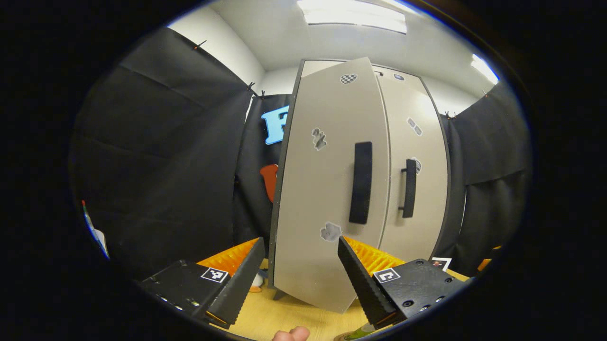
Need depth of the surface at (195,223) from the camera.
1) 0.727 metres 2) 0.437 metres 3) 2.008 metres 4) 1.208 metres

1

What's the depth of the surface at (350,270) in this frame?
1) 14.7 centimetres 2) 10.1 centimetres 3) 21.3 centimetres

2

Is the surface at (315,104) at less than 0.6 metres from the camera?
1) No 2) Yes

2

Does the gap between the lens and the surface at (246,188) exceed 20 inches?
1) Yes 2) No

1

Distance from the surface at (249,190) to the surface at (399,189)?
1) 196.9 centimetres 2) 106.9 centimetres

2

